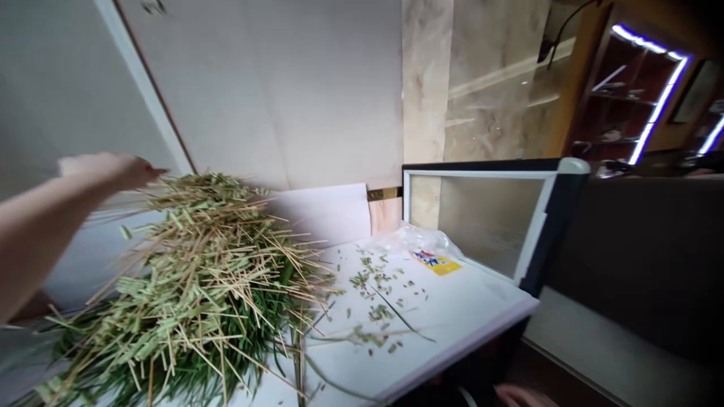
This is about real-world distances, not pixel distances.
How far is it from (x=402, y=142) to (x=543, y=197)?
1.916 feet

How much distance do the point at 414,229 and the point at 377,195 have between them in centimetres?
26.4

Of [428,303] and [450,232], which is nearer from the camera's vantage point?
[428,303]

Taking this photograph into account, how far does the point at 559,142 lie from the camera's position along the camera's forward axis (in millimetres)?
1187

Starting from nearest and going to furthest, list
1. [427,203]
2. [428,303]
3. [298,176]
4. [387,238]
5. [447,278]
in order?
[428,303], [447,278], [298,176], [427,203], [387,238]

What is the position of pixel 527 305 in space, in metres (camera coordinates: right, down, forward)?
(0.436, 0.331, 0.454)

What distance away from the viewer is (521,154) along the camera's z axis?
113.7 centimetres

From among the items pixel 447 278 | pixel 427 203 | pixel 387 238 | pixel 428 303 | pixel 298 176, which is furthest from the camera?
pixel 387 238

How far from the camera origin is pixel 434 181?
2.332 ft

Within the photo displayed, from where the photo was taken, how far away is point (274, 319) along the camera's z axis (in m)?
0.410

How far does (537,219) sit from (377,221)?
58.4 centimetres

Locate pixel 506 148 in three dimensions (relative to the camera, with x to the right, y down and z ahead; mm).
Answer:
(655, -332, 780)

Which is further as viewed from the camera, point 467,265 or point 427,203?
point 427,203

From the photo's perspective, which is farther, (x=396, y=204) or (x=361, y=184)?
(x=396, y=204)

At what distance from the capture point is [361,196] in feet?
2.648

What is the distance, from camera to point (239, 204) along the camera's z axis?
454 mm

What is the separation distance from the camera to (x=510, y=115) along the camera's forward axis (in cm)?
69.9

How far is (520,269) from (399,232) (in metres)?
0.381

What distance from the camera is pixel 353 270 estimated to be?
638 mm

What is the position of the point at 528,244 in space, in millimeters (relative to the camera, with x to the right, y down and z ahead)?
(439, 127, 455)

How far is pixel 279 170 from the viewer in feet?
2.212

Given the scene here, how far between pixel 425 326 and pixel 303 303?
0.303 meters

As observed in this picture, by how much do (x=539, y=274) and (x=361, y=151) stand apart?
74.1 centimetres
